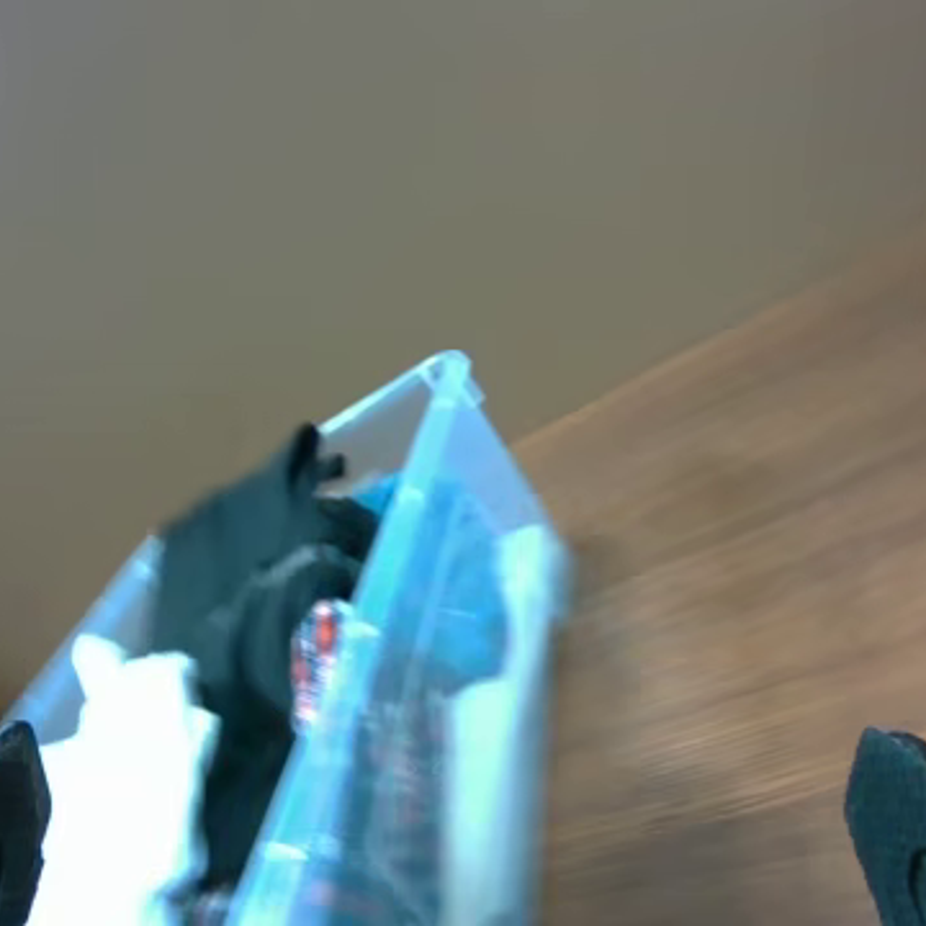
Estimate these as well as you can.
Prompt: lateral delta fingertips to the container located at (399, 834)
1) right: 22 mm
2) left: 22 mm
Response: 2

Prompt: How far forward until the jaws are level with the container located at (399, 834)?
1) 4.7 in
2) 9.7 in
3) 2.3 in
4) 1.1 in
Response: 1

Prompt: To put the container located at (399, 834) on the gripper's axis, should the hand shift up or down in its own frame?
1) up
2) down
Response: 2

